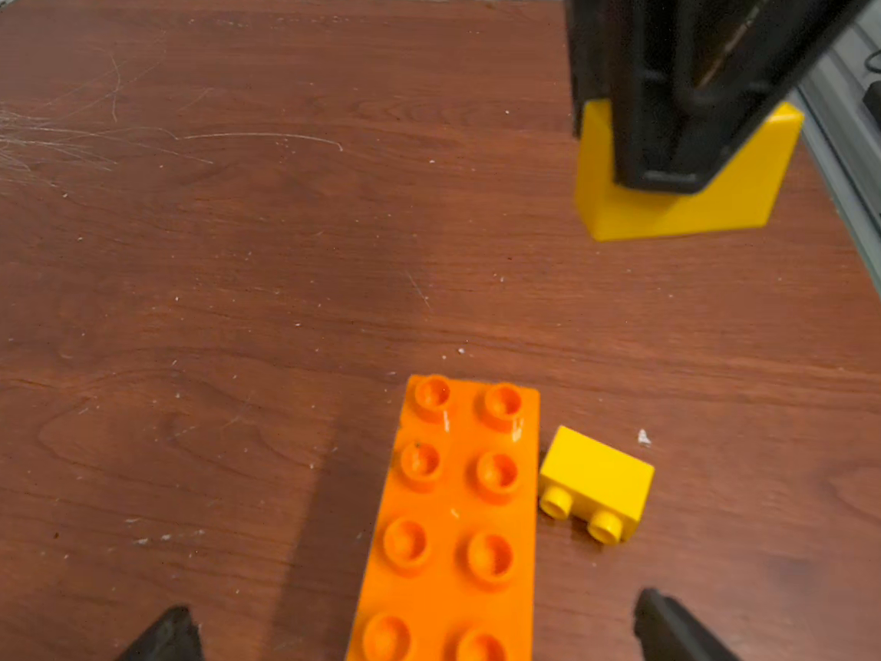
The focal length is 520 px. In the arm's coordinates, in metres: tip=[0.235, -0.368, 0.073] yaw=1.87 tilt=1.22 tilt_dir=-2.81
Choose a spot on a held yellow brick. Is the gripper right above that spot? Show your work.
Held yellow brick: at (753, 186)
Spot straight below the gripper: (427, 624)
Gap right in the image ~ 0.062 m
Gap up in the image ~ 0.051 m
Image right, in the arm's axes = (cos(yaw), sin(yaw)) = (cos(1.87), sin(1.87)) = (-0.295, 0.956)
Image up, in the arm's axes = (-sin(yaw), cos(yaw)) = (-0.956, -0.295)
Move = gap right * image right + gap up * image up = 0.062 * (-0.295, 0.956) + 0.051 * (-0.956, -0.295) = (-0.067, 0.044) m
Target = tip + move = (0.235, -0.368) + (-0.067, 0.044) = (0.168, -0.324) m
Distance to move = sqrt((-0.067)**2 + 0.044**2) = 0.080 m
Lined up (within 0.02 m)? 0.080 >= 0.02, so no
